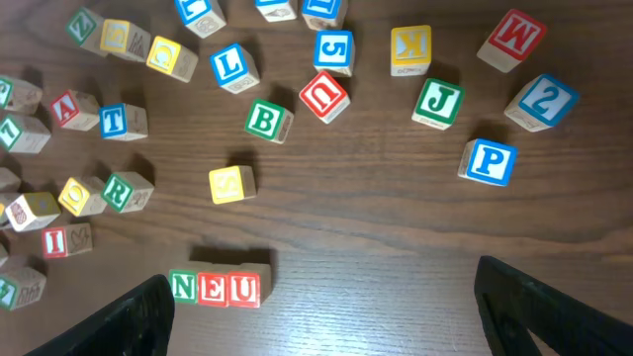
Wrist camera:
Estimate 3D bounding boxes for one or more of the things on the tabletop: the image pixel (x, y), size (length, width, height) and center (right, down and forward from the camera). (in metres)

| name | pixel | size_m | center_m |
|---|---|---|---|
| wooden letter block | [545, 101] | [0.036, 0.034, 0.031] | [0.168, -0.055, 0.247] |
| wooden letter block | [517, 35] | [0.035, 0.031, 0.031] | [0.150, -0.104, 0.250] |
| wooden letter block | [411, 47] | [0.034, 0.030, 0.030] | [0.078, -0.102, 0.265] |
| wooden letter block | [322, 95] | [0.033, 0.030, 0.030] | [0.009, -0.068, 0.280] |
| wooden letter block | [267, 121] | [0.033, 0.030, 0.030] | [-0.040, -0.050, 0.291] |
| wooden letter block | [235, 71] | [0.033, 0.033, 0.030] | [-0.073, -0.100, 0.297] |
| wooden letter block | [171, 58] | [0.031, 0.030, 0.030] | [-0.139, -0.114, 0.310] |
| wooden letter block | [125, 192] | [0.033, 0.032, 0.030] | [-0.188, 0.014, 0.323] |
| wooden letter block | [119, 122] | [0.033, 0.033, 0.030] | [-0.194, -0.055, 0.323] |

